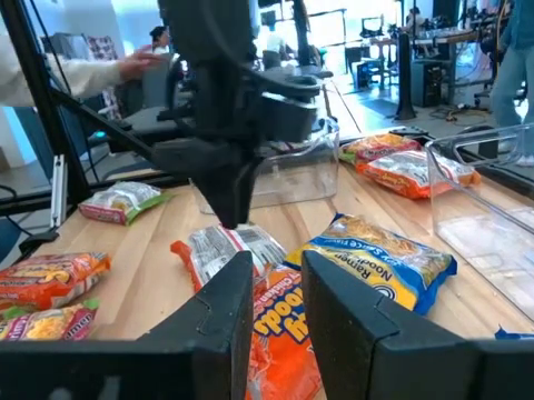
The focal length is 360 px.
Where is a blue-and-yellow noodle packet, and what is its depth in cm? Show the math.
Location: (406, 270)
Endpoints: (313, 238), (441, 284)
Size in pixels = √((441 − 313)² + (284 − 238)²) = 136 px
Actual size ≈ 13.1 cm
Distance = focal length × actual size ÷ size in pixels = 360 × 13.1 ÷ 136 = 34.7 cm
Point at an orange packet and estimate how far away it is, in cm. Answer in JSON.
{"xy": [45, 281], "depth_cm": 39.0}
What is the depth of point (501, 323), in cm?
29.7
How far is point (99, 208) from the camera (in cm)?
64.2
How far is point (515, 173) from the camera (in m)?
0.514
